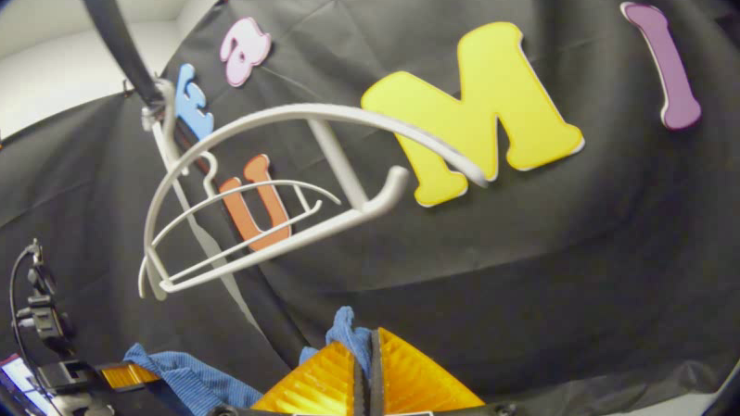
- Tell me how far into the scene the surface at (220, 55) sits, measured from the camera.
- about 72.6 centimeters
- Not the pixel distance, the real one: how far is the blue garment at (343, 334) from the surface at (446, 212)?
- about 44.2 centimeters
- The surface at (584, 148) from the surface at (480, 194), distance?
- about 20.9 centimeters
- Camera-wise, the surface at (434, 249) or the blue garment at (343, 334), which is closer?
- the blue garment at (343, 334)
